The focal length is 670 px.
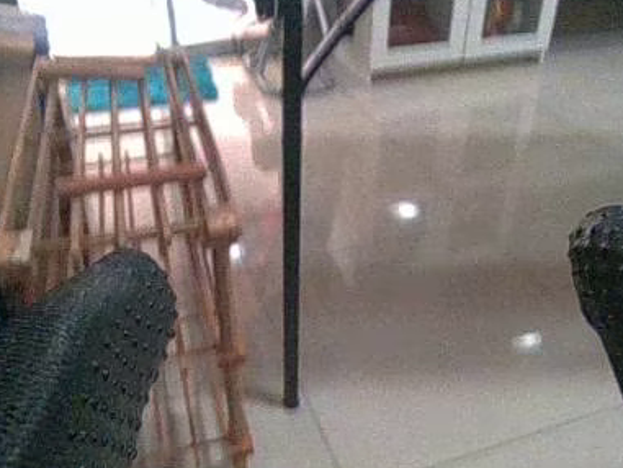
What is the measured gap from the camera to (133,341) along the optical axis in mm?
90

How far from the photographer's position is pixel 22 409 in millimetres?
65

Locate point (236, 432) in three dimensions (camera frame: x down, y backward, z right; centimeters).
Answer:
(27.1, -91.4, -10.2)

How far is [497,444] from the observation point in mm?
1011

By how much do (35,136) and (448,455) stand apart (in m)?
0.731

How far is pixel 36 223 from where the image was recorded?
69.7 cm

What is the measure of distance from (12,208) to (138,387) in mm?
674

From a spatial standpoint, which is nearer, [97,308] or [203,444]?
[97,308]

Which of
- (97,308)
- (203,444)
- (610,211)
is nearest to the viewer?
(97,308)

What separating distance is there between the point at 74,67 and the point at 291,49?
1.278 feet

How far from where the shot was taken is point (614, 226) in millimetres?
97

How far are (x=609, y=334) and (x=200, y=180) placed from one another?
724 mm

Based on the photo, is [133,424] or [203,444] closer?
[133,424]

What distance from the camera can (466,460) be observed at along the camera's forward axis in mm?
990

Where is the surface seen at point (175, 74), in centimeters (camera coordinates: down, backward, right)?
(-26.5, -110.4, -22.5)

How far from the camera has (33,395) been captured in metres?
0.067

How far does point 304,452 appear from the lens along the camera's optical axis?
99.7cm

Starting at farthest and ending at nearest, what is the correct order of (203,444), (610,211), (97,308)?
(203,444), (610,211), (97,308)

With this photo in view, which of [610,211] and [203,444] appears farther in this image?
[203,444]

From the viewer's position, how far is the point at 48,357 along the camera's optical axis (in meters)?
0.071

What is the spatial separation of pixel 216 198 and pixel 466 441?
0.560 meters

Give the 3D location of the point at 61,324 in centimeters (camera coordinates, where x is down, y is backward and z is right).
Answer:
(1.0, -7.7, -2.9)

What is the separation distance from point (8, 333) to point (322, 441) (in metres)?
0.985
